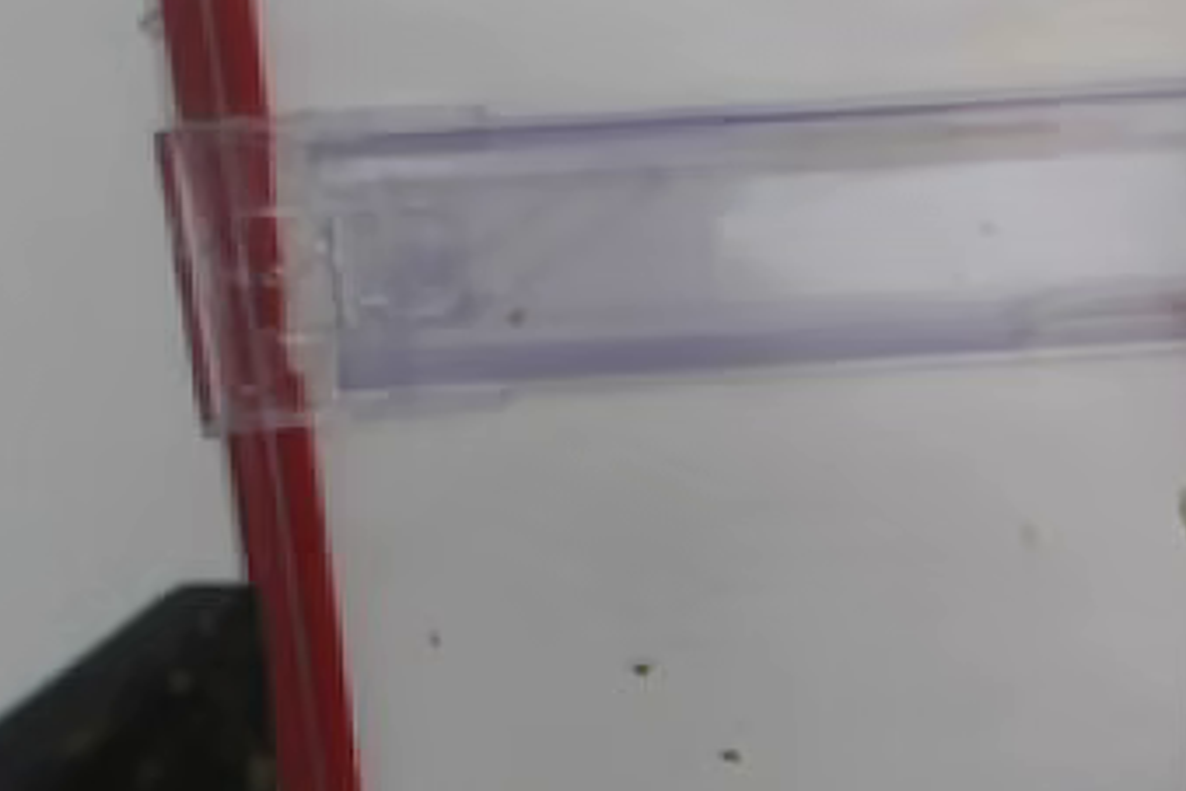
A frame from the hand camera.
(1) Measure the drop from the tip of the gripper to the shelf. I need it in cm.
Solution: 9.8
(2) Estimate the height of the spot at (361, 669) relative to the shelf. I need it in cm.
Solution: 0.0
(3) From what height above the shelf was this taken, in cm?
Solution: 20.2
